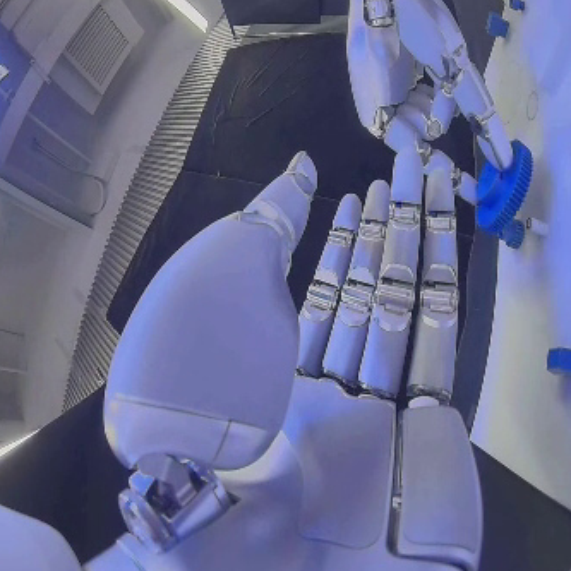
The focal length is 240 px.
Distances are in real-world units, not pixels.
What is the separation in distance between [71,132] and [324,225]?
1.93m

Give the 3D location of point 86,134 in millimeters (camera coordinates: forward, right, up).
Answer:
(1232, -1546, 878)

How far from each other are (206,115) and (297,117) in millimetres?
578

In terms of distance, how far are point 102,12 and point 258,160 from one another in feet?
5.92

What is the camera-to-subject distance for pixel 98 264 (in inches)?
49.57

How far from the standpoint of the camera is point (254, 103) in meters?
0.98

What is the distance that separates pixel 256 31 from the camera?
3.570 ft

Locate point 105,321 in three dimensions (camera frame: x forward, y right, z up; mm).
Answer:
(1118, -1037, -205)

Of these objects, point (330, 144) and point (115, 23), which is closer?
point (330, 144)

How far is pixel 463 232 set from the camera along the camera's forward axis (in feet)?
1.99

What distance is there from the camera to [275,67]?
3.197ft

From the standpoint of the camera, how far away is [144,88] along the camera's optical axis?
1.41m

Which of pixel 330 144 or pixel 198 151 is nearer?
pixel 330 144

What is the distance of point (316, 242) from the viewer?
77.4 cm

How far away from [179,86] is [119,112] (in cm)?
54.6

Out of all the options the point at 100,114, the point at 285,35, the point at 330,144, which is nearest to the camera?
the point at 330,144

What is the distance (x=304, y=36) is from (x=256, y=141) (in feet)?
1.95

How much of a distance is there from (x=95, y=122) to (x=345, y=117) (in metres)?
1.86

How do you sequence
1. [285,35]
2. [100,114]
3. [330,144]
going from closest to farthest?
[330,144] → [285,35] → [100,114]

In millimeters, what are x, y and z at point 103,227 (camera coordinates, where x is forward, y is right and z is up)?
(1293, -1257, 282)

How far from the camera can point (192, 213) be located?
39.51 inches

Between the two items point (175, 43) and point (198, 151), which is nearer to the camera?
point (198, 151)

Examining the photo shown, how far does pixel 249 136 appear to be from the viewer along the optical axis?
96.5 centimetres
